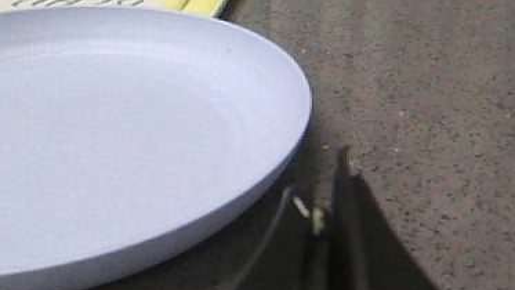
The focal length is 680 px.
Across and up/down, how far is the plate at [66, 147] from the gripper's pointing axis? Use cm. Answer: 11.6 centimeters to the left, then 7.8 centimeters down.
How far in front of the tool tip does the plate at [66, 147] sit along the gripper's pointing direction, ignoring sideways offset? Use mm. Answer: Approximately 172 millimeters.
